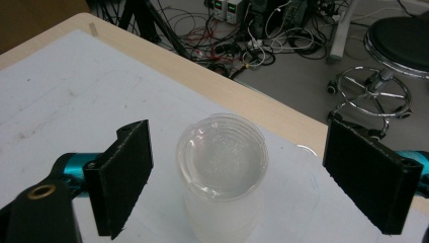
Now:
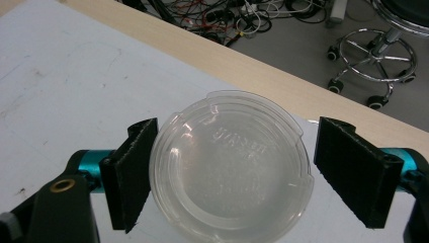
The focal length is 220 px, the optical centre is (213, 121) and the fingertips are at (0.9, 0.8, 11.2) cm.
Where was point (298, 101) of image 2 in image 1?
[290, 129]
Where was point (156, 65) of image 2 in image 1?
[169, 92]
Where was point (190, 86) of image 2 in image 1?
[198, 111]
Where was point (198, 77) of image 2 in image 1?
[205, 104]
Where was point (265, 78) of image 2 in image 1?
[262, 108]
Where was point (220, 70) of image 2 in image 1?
[223, 99]
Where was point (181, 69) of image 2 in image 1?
[191, 96]
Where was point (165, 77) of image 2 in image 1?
[177, 102]
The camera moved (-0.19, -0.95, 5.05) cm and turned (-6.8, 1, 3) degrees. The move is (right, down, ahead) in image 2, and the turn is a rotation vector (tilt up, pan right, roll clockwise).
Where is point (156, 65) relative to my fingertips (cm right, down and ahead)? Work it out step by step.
Same point in image 1: (169, 92)
Lens distortion: small
With the camera's turn undone = (169, 92) rotated by (6.8, -1, -3) degrees = (162, 67)
Disparity in x = 162 - 156 = 6 px, too small to triangulate
Depth ≈ 31.8 cm
Right of the camera = (x - centre x) × depth / focal length = (156 - 213) × 31.8 / 220 = -8.2 cm
Down from the camera = (y - centre y) × depth / focal length = (65 - 121) × 31.8 / 220 = -8.1 cm
Offset = (right, down, depth) - fingertips = (-8.2, -8.1, 31.8) - (0.9, 0.8, 11.2) = (-9.1, -8.9, 20.6) cm
Would closing now pinch that exact spot? no
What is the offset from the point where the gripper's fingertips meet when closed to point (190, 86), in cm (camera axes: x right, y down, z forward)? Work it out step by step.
Same point in image 1: (198, 111)
Lens distortion: small
With the camera's turn undone = (198, 111) rotated by (6.8, -1, -3) degrees = (193, 85)
Disparity in x = 193 - 190 = 3 px, too small to triangulate
Depth ≈ 29.8 cm
Right of the camera = (x - centre x) × depth / focal length = (190 - 213) × 29.8 / 220 = -3.1 cm
Down from the camera = (y - centre y) × depth / focal length = (86 - 121) × 29.8 / 220 = -4.7 cm
Offset = (right, down, depth) - fingertips = (-3.1, -4.7, 29.8) - (0.9, 0.8, 11.2) = (-4.0, -5.5, 18.6) cm
Would closing now pinch that exact spot? no
